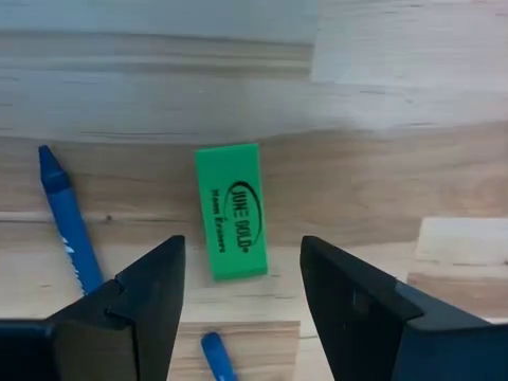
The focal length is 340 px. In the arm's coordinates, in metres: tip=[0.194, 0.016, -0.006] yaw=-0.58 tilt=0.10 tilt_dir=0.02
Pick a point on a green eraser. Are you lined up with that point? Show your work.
Green eraser: at (229, 164)
Going straight down, the gripper lands at: (247, 246)
Error right in the picture ≈ -0.006 m
Error up in the picture ≈ 0.028 m
Picture right, in the arm's axes = (cos(yaw), sin(yaw)) = (cos(-0.58), sin(-0.58)) = (0.836, -0.548)
Picture up, in the arm's axes = (-sin(yaw), cos(yaw)) = (0.548, 0.836)
Move = error right × picture right + error up × picture up = -0.006 × (0.836, -0.548) + 0.028 × (0.548, 0.836) = (0.010, 0.027) m
New position = tip + move = (0.194, 0.016) + (0.010, 0.027) = (0.204, 0.043) m
Distance to move = √(0.010² + 0.027²) = 0.029 m
Lined up (within 0.02 m)? 0.029 ≥ 0.02, so no
